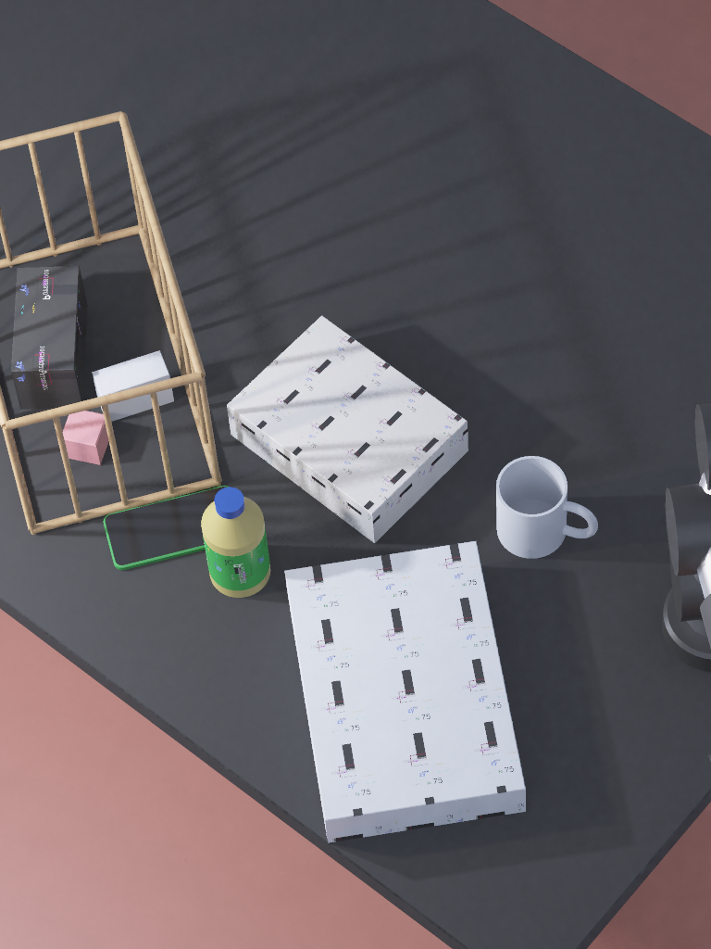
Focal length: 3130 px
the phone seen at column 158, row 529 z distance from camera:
10.9 ft
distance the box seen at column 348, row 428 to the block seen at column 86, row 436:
0.9 ft
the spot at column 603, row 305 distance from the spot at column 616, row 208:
0.4 ft
